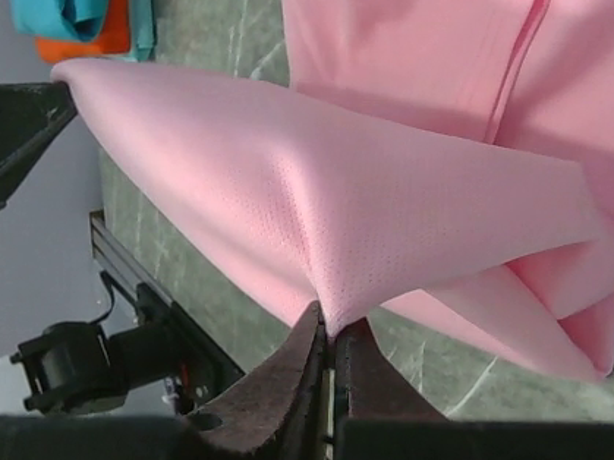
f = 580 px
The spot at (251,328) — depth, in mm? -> 497
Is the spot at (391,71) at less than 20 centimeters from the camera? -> no
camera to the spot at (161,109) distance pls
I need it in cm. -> 21.0
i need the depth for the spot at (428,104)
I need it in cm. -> 26.4
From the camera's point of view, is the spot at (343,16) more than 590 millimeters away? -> no
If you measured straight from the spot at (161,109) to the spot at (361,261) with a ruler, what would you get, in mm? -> 112
